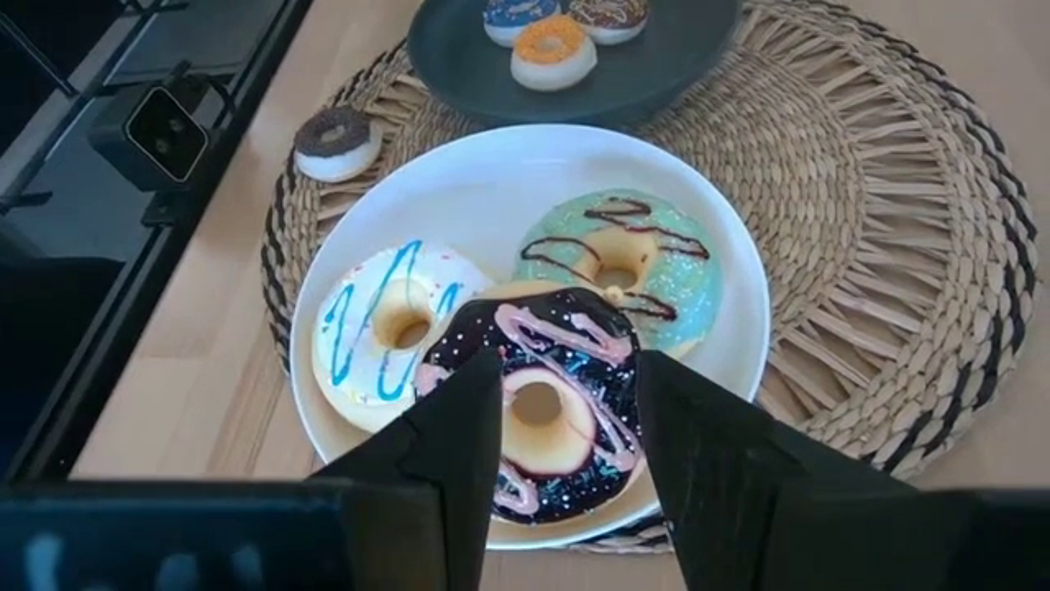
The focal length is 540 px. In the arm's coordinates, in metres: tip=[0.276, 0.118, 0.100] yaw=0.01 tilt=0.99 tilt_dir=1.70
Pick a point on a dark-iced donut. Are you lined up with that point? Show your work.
Dark-iced donut: at (542, 411)
Spot straight below the gripper: (593, 480)
Gap right in the picture ~ -0.014 m
Gap up in the picture ~ 0.020 m
Picture right, in the arm's axes = (cos(yaw), sin(yaw)) = (cos(0.01), sin(0.01)) = (1.000, 0.010)
Picture up, in the arm's axes = (-sin(yaw), cos(yaw)) = (-0.010, 1.000)
Move = gap right * picture right + gap up * picture up = -0.014 * (1.000, 0.010) + 0.020 * (-0.010, 1.000) = (-0.014, 0.020) m
Target = tip + move = (0.276, 0.118) + (-0.014, 0.020) = (0.262, 0.138) m
Length of the move = sqrt((-0.014)**2 + 0.020**2) = 0.024 m
Lined up (within 0.02 m)? 0.024 >= 0.02, so no
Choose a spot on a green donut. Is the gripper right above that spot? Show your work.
Green donut: at (620, 271)
Spot straight below the gripper: (593, 480)
Gap right in the picture ~ 0.018 m
Gap up in the picture ~ 0.088 m
Picture right, in the arm's axes = (cos(yaw), sin(yaw)) = (cos(0.01), sin(0.01)) = (1.000, 0.010)
Picture up, in the arm's axes = (-sin(yaw), cos(yaw)) = (-0.010, 1.000)
Move = gap right * picture right + gap up * picture up = 0.018 * (1.000, 0.010) + 0.088 * (-0.010, 1.000) = (0.017, 0.088) m
Target = tip + move = (0.276, 0.118) + (0.017, 0.088) = (0.293, 0.206) m
Length of the move = sqrt(0.017**2 + 0.088**2) = 0.090 m
Lined up (within 0.02 m)? 0.090 >= 0.02, so no
